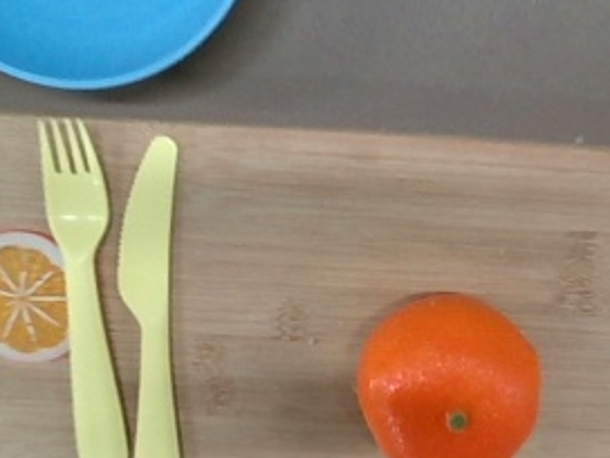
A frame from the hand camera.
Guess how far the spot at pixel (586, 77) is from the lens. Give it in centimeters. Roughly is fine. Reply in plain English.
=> 36 cm, roughly.
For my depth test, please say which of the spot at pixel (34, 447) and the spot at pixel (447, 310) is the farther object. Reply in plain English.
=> The farther one is the spot at pixel (34, 447).
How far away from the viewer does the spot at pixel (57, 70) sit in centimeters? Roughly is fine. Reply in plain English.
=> I'd estimate 34 cm.
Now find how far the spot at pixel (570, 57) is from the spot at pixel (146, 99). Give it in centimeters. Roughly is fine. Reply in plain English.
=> They're about 18 cm apart.
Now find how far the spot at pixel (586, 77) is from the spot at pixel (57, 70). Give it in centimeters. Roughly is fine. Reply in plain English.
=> Somewhere around 21 cm.
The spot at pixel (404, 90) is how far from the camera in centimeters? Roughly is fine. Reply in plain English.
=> Close to 37 cm.
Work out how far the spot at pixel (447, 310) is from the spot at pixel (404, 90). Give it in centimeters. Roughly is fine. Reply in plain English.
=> About 10 cm apart.
